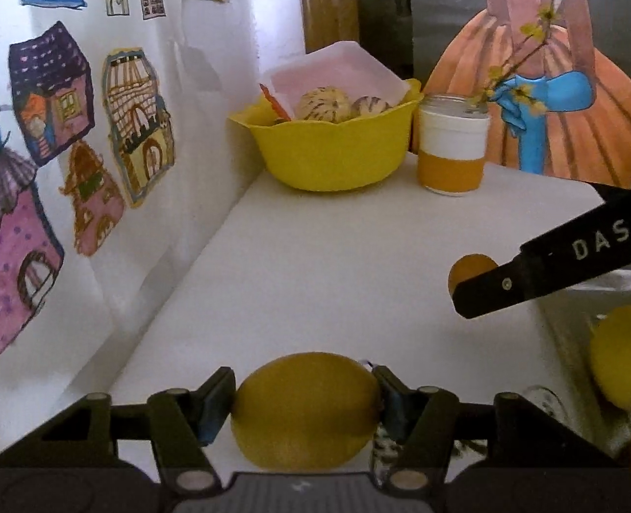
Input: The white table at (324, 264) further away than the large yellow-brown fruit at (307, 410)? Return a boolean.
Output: true
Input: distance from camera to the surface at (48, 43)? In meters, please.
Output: 0.114 m
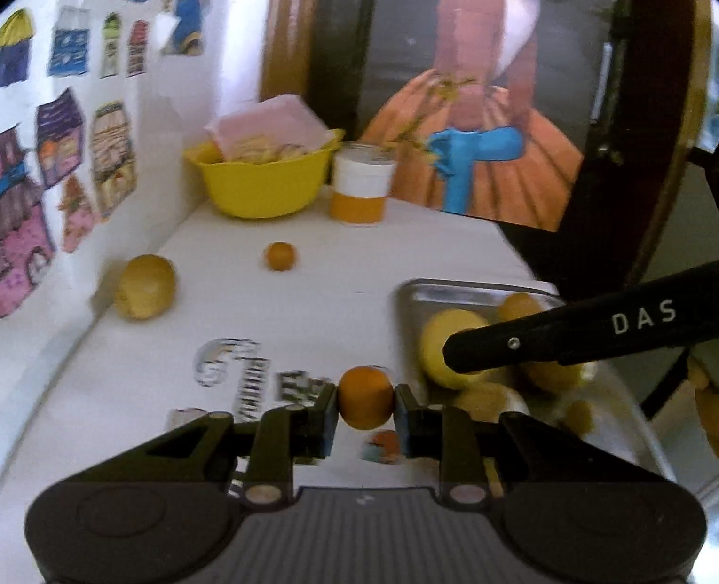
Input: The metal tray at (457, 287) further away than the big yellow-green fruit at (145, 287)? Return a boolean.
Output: true
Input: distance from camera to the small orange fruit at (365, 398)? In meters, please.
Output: 0.139 m
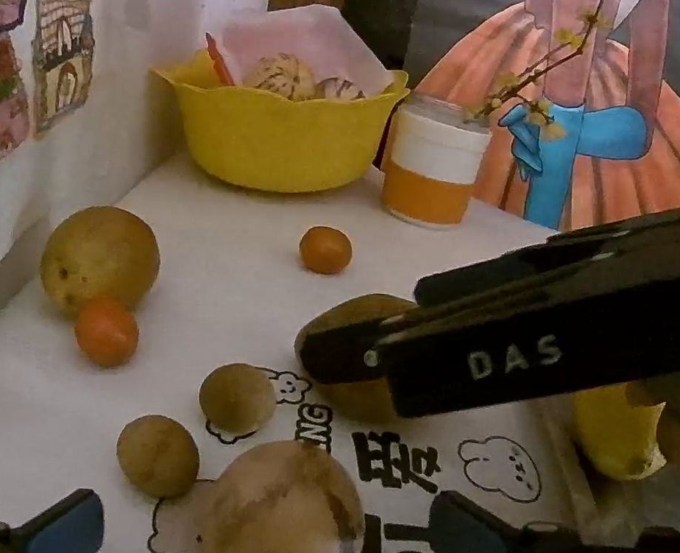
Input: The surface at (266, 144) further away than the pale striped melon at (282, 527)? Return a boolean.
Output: true
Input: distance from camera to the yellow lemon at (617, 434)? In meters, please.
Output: 0.208 m
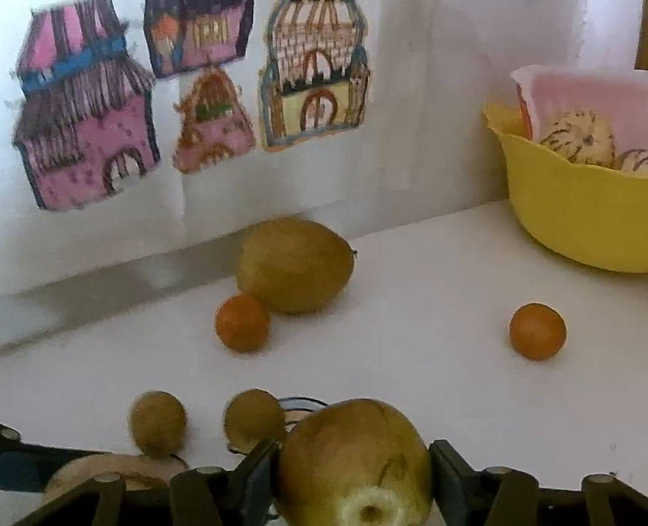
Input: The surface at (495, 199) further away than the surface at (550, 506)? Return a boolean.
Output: true
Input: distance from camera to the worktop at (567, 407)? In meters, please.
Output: 0.205 m
